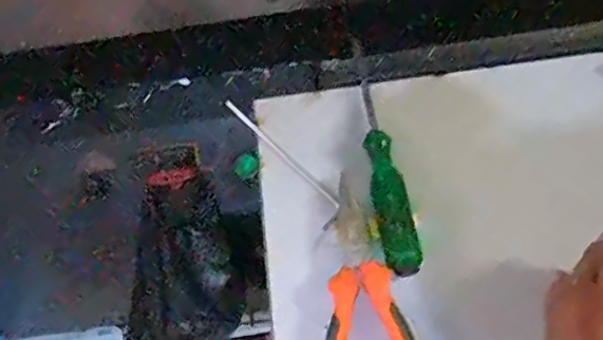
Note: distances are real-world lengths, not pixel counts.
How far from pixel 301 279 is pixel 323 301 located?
0.021m

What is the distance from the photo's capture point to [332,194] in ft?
1.353

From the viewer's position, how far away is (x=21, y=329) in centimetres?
99.3

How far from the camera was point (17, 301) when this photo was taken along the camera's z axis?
38.93 inches

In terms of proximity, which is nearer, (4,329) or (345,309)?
(345,309)

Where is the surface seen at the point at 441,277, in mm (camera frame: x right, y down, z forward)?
(93, 71, 396)

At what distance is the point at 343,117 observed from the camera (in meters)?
0.435

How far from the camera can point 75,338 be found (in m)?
1.030

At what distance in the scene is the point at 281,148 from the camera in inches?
17.08

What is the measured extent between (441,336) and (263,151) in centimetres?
17.7

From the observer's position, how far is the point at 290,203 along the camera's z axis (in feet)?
1.363

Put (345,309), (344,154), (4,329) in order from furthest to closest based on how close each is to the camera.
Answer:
(4,329) → (344,154) → (345,309)

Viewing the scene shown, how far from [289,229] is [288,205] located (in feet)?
0.058

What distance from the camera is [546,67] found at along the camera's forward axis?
43.6 centimetres

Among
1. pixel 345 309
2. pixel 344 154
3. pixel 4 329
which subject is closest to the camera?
pixel 345 309

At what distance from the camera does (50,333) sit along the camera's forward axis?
1015mm

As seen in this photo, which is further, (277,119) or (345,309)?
(277,119)

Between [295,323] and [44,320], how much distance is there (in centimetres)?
77.7

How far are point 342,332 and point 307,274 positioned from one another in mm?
50

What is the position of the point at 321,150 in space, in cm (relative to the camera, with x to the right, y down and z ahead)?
(1.4, -1.4, 42.8)

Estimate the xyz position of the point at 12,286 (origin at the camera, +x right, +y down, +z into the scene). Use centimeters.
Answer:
(-48.8, 19.7, 98.6)

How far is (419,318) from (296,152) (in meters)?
0.143

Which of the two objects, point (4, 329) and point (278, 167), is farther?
point (4, 329)
